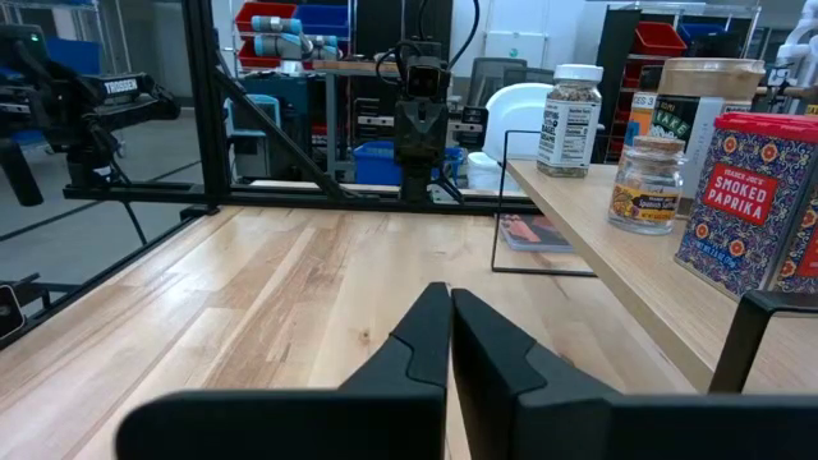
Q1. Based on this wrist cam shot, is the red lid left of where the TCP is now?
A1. no

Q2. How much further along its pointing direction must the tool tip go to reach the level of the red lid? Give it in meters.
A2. 0.079 m.

